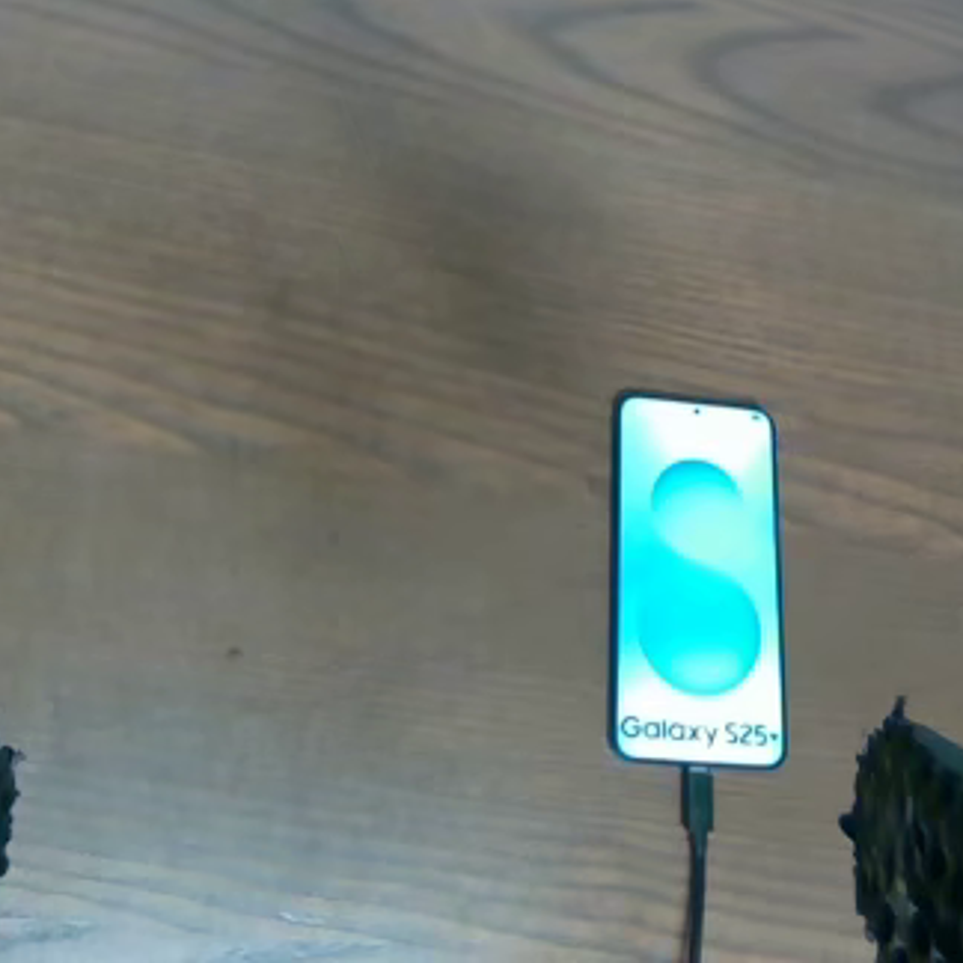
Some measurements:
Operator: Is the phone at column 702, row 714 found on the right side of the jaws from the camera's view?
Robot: Yes
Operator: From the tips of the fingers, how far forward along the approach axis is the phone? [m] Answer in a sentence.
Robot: The axial distance from the jaws to the phone is 0.235 metres.
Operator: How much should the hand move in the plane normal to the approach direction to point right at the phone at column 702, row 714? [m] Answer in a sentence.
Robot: The sideways and vertical offset from the gripper's axis to the phone at column 702, row 714 is 0.108 metres right and 0.209 metres down.
